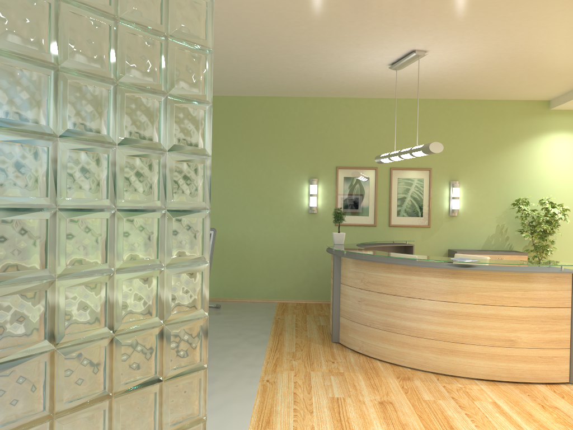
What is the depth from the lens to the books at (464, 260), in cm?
482.1
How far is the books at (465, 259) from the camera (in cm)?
495.5
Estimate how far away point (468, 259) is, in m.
4.965
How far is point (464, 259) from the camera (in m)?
4.940
